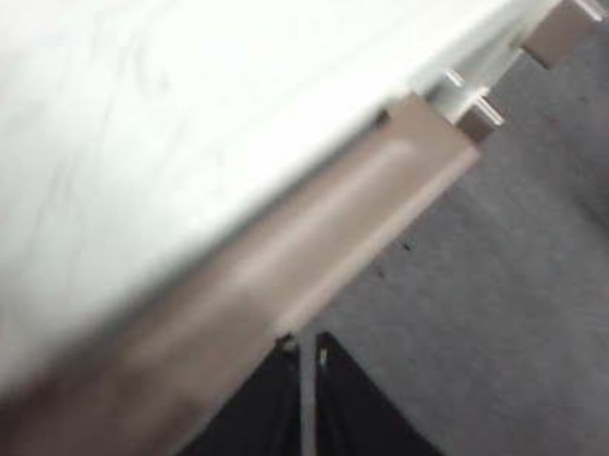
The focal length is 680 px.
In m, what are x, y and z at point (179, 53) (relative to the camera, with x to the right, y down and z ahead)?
(-0.030, -0.042, 0.160)

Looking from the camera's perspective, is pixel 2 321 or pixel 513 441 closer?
pixel 2 321

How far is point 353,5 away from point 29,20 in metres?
0.081

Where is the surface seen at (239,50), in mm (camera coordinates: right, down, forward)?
(-16, -44, 165)

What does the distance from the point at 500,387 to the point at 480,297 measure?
50 millimetres

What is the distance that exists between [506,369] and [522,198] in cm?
11.3

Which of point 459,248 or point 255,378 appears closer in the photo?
point 255,378

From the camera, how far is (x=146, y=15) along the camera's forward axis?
0.163 m

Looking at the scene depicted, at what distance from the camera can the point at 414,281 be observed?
1.264 feet

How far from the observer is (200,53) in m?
0.162

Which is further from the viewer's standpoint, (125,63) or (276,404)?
(125,63)

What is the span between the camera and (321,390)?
101 millimetres

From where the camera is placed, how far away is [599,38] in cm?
51.4

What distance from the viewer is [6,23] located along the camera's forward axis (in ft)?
0.499

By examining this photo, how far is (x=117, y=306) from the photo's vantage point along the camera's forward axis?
13.5 cm

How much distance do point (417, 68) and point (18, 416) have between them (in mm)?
125

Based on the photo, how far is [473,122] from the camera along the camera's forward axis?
332 millimetres
